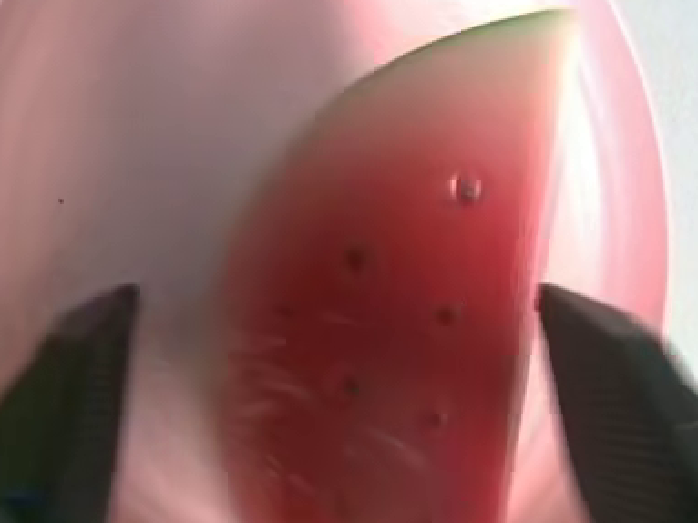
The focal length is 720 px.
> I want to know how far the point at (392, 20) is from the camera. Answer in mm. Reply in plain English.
Looks like 172 millimetres.
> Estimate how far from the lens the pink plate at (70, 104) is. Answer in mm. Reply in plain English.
Depth: 126 millimetres.
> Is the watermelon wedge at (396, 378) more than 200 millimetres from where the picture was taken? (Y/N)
N.
